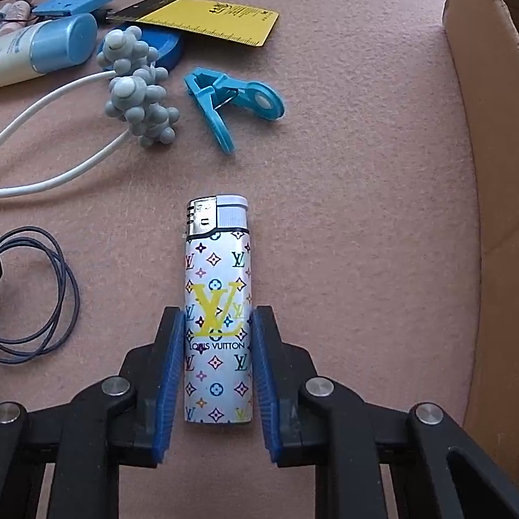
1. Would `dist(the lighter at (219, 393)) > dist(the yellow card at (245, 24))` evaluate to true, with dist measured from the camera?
no
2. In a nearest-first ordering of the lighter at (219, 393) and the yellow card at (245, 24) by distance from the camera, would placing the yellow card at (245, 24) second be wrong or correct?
correct
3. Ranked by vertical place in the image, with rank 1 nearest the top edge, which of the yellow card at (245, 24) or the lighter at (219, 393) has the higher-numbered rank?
the lighter
